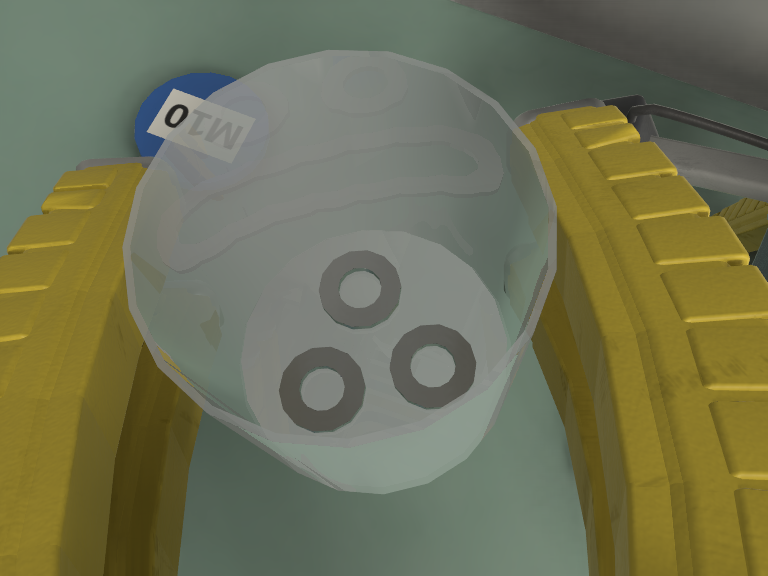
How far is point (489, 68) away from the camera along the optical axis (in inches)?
16.54

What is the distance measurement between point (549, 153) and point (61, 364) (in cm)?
8.3

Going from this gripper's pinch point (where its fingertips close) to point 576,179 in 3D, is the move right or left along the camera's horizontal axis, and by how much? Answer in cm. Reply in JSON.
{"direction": "right", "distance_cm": 3.7}

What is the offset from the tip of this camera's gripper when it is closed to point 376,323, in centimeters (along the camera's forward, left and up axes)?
(2.4, -0.4, -1.8)

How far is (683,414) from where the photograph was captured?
0.245ft

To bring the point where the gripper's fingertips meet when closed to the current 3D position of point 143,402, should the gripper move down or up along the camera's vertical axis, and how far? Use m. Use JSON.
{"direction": "down", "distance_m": 0.030}

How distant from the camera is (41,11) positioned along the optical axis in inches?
16.20

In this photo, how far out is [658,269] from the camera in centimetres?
9.4

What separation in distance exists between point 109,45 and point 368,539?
0.30m

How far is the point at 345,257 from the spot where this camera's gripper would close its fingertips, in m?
0.03

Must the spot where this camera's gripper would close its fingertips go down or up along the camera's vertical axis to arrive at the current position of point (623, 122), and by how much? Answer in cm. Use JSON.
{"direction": "up", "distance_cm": 1.9}

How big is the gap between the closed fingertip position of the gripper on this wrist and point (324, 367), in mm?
36

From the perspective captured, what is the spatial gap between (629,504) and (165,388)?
8.9 cm

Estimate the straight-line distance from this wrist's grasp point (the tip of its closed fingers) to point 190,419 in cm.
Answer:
4.7

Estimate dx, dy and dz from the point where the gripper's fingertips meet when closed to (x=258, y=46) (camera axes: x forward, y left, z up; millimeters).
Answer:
(267, 66, 129)

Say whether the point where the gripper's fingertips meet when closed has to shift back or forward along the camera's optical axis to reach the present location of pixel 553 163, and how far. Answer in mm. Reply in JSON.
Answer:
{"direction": "back", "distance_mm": 27}

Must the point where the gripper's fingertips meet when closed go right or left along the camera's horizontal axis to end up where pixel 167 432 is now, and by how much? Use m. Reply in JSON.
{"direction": "left", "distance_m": 0.031}

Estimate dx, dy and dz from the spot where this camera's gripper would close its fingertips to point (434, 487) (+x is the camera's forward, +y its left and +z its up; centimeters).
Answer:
(18.2, -2.9, -10.1)

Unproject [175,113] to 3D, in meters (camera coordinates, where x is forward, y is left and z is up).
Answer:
(0.378, 0.110, 0.092)

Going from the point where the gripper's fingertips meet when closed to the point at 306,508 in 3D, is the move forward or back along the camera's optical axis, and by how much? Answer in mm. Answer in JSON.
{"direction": "forward", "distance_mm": 174}
